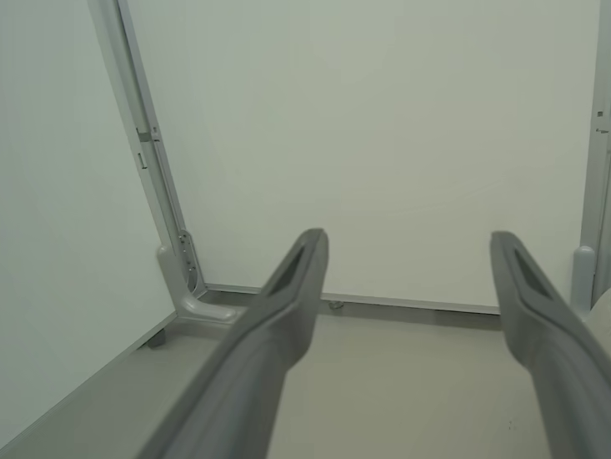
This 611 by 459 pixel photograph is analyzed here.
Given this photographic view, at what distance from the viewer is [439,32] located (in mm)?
699

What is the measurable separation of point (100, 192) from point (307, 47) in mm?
505

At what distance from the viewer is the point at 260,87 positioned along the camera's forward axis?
0.91m

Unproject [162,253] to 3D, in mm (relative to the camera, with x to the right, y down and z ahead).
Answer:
(-322, 54, 1036)

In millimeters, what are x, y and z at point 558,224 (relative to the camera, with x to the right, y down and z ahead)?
(499, -6, 731)

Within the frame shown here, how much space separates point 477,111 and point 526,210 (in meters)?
0.22

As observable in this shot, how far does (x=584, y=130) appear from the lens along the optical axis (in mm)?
647

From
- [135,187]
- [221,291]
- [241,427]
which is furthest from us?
[221,291]

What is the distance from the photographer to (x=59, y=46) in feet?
2.66

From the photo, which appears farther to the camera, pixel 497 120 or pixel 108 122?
pixel 108 122

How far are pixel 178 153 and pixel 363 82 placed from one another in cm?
51.3

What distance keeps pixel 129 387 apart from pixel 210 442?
1.06 metres

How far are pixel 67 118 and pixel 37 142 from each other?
73 mm

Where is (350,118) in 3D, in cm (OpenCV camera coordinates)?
(9.3, -23.0, 84.3)

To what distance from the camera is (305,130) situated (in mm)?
899

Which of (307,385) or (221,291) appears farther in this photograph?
(221,291)

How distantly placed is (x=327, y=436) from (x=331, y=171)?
1.718 feet

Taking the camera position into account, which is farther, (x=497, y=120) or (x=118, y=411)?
(x=118, y=411)

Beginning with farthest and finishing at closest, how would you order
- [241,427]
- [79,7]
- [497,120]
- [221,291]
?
[221,291] > [79,7] > [497,120] > [241,427]

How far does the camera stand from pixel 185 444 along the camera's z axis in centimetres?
6.6

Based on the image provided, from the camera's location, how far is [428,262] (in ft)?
2.92

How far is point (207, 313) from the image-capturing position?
3.482 feet

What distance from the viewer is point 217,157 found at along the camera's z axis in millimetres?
1030
